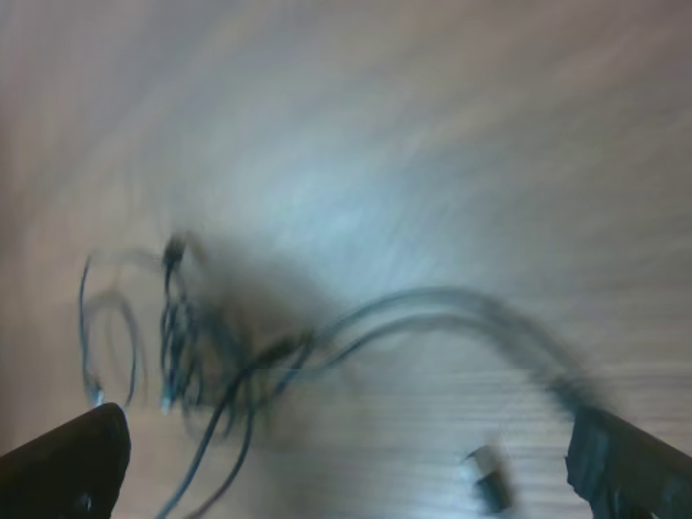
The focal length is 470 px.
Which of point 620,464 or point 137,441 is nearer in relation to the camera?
point 620,464

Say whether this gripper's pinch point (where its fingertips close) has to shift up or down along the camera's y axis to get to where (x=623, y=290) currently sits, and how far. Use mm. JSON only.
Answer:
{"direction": "up", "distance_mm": 22}

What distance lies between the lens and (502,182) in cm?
21.9

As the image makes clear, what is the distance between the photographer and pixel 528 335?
21.8cm

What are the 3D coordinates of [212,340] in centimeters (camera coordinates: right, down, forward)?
(-10.8, 6.6, 38.1)

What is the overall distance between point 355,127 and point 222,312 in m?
0.184

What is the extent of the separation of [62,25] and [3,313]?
1.528 feet

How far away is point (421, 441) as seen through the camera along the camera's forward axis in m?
0.262

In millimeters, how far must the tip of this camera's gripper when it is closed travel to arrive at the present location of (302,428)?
245

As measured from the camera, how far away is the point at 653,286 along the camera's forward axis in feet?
0.602

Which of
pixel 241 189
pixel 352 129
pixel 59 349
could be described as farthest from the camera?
pixel 59 349

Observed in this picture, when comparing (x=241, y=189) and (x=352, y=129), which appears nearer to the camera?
(x=352, y=129)

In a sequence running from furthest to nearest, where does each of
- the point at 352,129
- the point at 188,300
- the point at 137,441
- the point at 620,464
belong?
the point at 137,441 > the point at 188,300 > the point at 352,129 > the point at 620,464

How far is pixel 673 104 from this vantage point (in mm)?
174

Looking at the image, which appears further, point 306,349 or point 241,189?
point 241,189

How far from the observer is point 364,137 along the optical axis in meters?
0.267

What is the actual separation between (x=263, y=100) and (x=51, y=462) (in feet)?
0.925

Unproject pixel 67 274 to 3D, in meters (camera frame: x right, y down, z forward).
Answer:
(-0.330, 0.018, 0.557)

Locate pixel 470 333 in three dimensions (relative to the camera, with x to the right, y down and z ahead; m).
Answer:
(0.064, 0.038, 0.237)

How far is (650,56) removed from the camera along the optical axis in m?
0.177

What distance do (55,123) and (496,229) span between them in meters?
0.535

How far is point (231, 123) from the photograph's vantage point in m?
0.340

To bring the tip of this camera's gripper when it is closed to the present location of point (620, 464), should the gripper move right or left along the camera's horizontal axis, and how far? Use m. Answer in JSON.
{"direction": "right", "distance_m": 0.046}

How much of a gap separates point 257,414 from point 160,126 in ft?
0.828

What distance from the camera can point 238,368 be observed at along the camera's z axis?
36.3 centimetres

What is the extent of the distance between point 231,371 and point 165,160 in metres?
0.186

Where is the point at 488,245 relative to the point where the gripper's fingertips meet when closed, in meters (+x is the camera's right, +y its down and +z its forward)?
(0.067, -0.041, 0.132)
